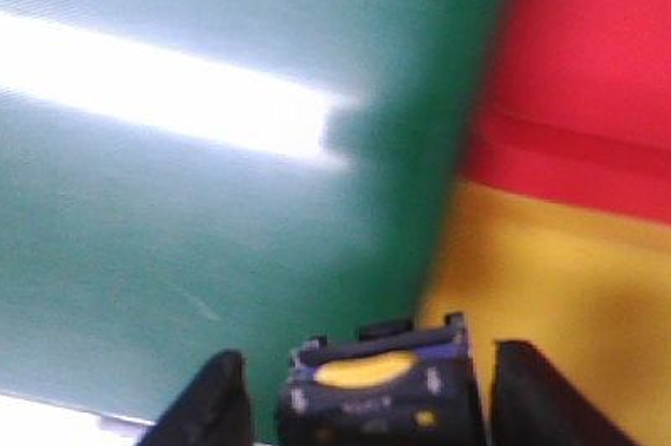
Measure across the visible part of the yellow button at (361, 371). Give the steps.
Actual span ≈ 1.4 cm
Edges: (316, 379), (414, 363)
Span in pixels = √((414 - 316)² + (379 - 363)²) = 99 px
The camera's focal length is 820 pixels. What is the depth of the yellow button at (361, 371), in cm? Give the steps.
Distance from the camera = focal length × actual span / span in pixels = 820 × 1.4 / 99 = 11.6 cm
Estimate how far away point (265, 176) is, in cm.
21.1
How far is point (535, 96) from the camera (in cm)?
27.3
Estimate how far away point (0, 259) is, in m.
0.215
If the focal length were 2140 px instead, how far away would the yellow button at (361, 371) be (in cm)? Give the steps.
Distance from the camera = focal length × actual span / span in pixels = 2140 × 1.4 / 99 = 30.3 cm
